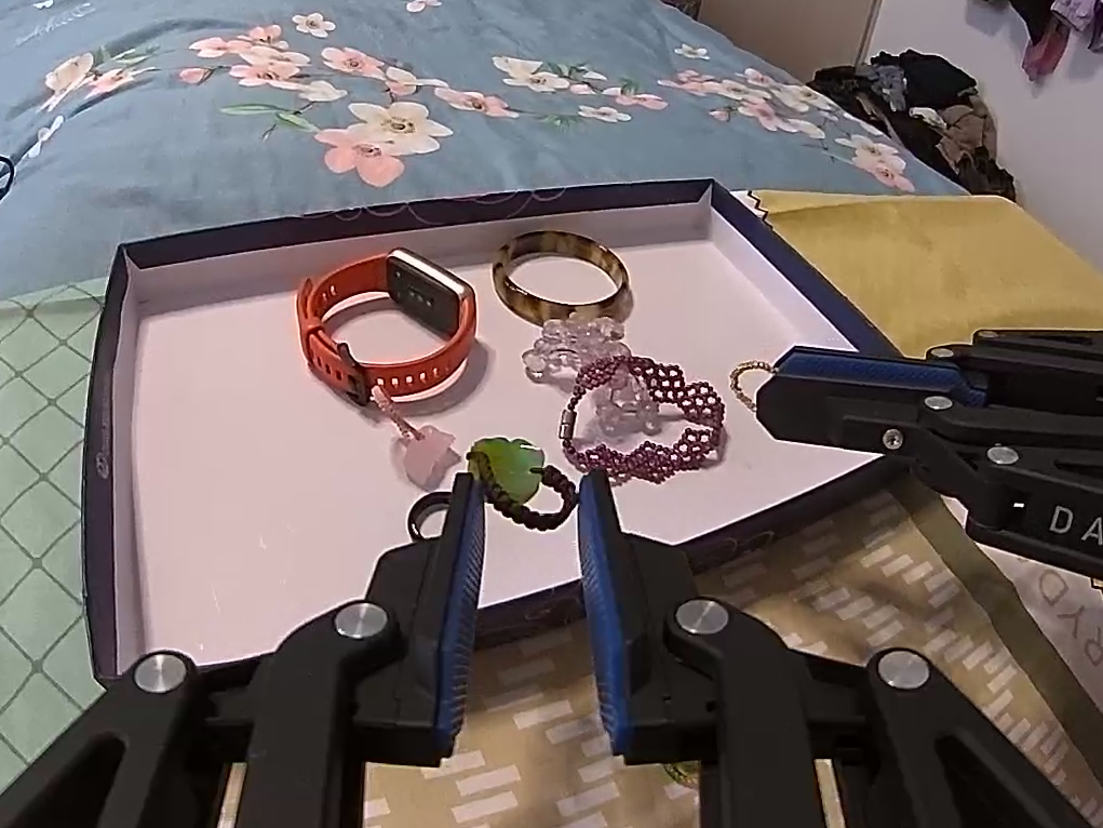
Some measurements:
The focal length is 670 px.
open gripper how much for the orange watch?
6.6 cm
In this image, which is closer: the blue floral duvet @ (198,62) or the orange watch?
The orange watch
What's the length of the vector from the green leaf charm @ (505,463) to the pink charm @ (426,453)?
9.0 cm
